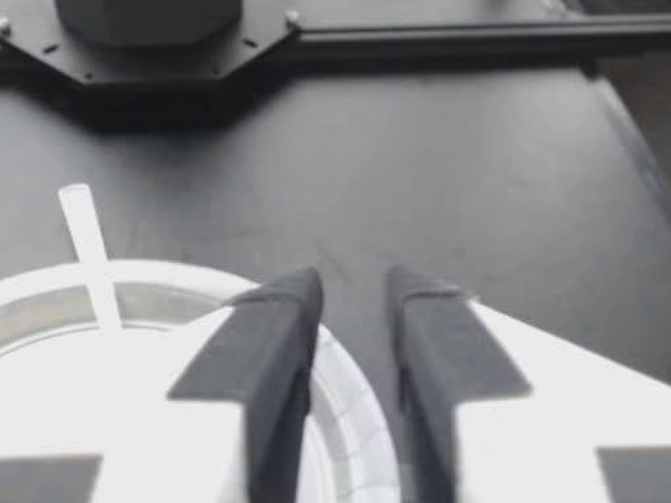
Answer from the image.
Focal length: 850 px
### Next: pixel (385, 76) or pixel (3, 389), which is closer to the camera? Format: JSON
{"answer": "pixel (3, 389)"}

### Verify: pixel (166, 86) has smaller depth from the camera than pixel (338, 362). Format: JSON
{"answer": false}

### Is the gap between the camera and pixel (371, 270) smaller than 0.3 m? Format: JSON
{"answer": false}

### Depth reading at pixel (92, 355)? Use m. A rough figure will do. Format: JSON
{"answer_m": 0.40}

